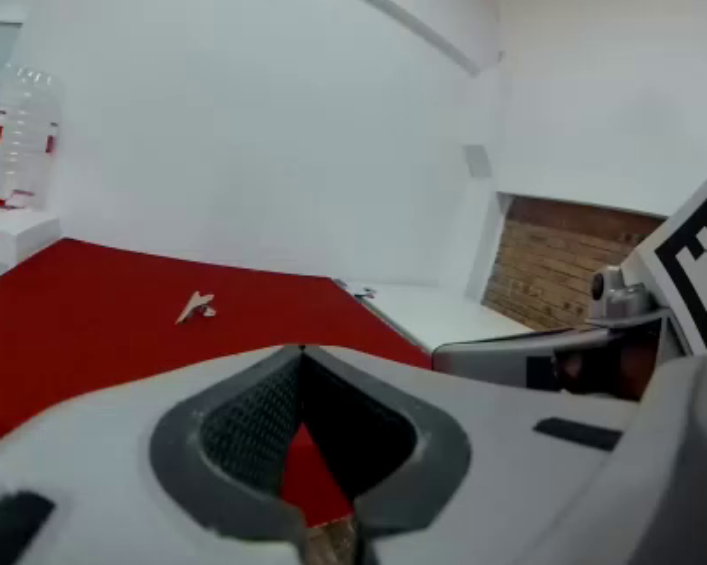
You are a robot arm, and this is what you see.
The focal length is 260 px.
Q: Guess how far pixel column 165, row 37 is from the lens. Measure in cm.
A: That's 52.6 cm.
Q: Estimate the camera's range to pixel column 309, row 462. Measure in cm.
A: It's roughly 40.9 cm from the lens.
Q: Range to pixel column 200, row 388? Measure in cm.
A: 6.9 cm from the camera.
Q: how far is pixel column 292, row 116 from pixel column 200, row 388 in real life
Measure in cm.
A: About 109.9 cm.
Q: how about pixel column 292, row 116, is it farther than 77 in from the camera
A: Nope.
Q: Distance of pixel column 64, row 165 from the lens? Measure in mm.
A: 522 mm from the camera.
